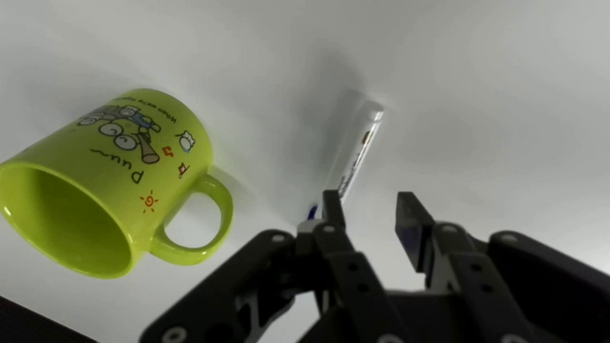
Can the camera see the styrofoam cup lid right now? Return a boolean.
false
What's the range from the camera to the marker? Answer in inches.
9.3
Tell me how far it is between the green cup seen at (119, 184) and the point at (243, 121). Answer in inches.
3.6
